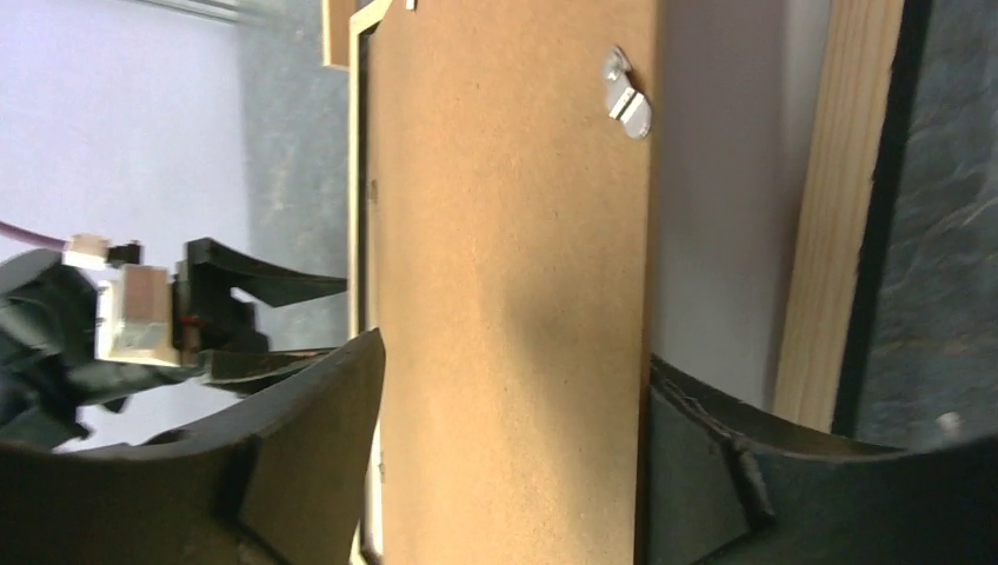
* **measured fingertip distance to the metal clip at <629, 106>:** 74 millimetres
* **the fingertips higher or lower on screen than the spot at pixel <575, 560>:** higher
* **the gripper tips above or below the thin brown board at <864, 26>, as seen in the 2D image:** below
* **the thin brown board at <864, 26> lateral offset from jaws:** right by 100 millimetres
